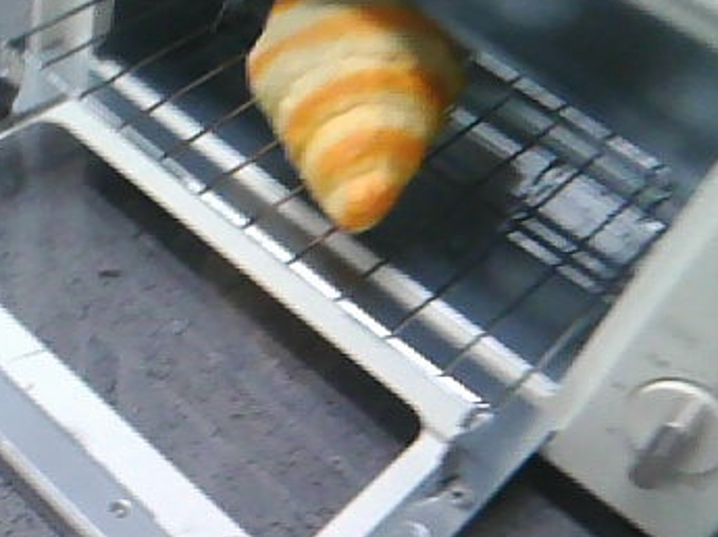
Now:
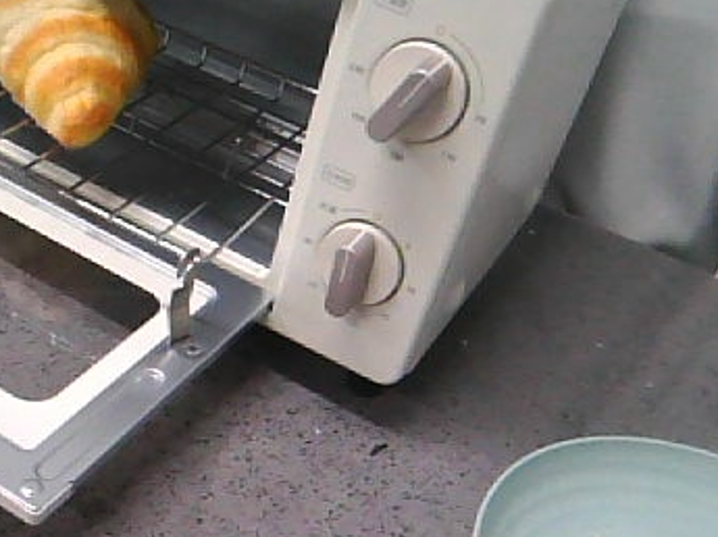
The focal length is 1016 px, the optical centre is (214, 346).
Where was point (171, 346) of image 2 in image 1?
[437, 491]
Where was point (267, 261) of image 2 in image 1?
[552, 377]
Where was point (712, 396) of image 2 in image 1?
out of view
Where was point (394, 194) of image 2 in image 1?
out of view
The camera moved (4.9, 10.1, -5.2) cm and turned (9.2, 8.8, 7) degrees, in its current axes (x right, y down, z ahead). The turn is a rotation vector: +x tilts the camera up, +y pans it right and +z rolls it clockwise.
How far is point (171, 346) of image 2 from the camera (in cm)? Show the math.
Same point in image 1: (437, 491)
Lens distortion: small
With the camera's turn undone = (437, 491) rotated by (-9.2, -8.8, -7) degrees = (309, 638)
Shift in y = 638 − 346 = 292 px
Pixels from centre = 638 − 346 = 292 px
Depth = (focal length × move down − pixels from centre × move ahead) ÷ shift = (1016 × 10.1 − 292 × (-5.2)) ÷ 292 = (10261.6 − (-1518.4)) ÷ 292 = 11780 ÷ 292 = 40.3 cm
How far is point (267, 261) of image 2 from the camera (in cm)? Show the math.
Same point in image 1: (552, 377)
Lens distortion: small
With the camera's turn undone = (552, 377) rotated by (-9.2, -8.8, -7) degrees = (401, 507)
Shift in y = 507 − 261 = 246 px
Pixels from centre = 507 − 346 = 161 px
Depth = (focal length × move down − pixels from centre × move ahead) ÷ shift = (1016 × 10.1 − 161 × (-5.2)) ÷ 246 = (10261.6 − (-837.2)) ÷ 246 = 11098.8 ÷ 246 = 45.1 cm
